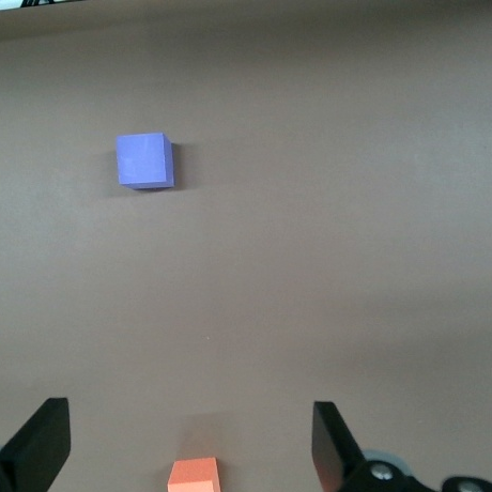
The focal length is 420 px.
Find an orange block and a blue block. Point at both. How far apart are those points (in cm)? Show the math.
Orange block: at (194, 491), depth ≈ 54.2 cm
Blue block: at (144, 154), depth ≈ 50.8 cm
Gap across the image ≈ 43.9 cm
Depth gap = 54.2 - 50.8 = 3.4 cm
Distance = √(gap across the image² + depth gap²) = √(43.9² + 3.4²) = 44.0 cm
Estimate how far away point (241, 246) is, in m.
0.573
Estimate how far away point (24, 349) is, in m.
0.598
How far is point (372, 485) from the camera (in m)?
0.099
